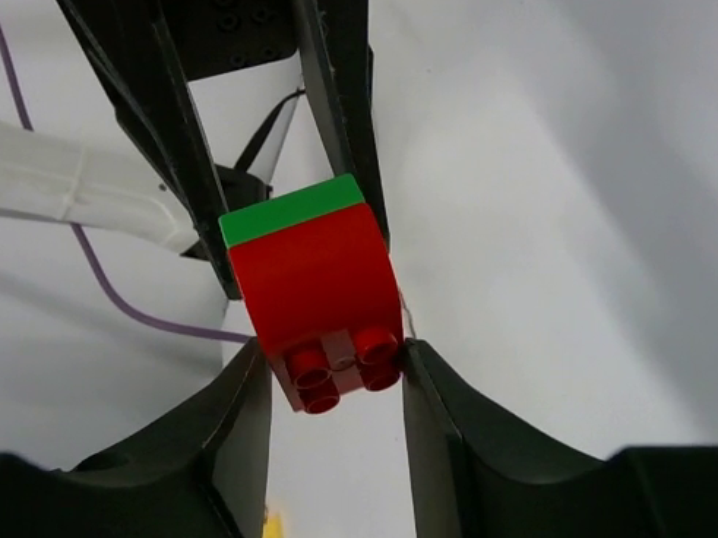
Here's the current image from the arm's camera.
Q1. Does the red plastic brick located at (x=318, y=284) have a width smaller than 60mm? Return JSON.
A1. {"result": true}

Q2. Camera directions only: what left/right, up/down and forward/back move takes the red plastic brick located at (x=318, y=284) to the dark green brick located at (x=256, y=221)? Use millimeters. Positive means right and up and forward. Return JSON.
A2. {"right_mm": -14, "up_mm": 13, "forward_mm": 7}

